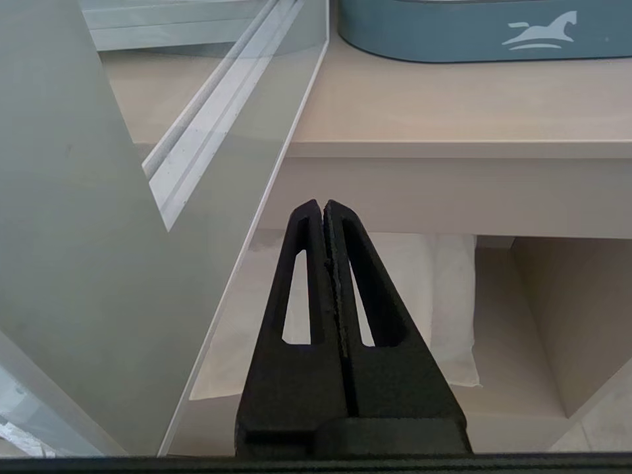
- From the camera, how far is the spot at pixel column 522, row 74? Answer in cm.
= 37.8
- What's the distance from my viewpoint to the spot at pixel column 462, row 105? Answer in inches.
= 13.6
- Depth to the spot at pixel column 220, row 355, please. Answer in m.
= 0.671
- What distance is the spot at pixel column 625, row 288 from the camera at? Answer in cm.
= 53.8
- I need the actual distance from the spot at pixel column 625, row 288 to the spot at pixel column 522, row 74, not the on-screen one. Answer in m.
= 0.323
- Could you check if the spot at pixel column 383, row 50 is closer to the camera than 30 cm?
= no
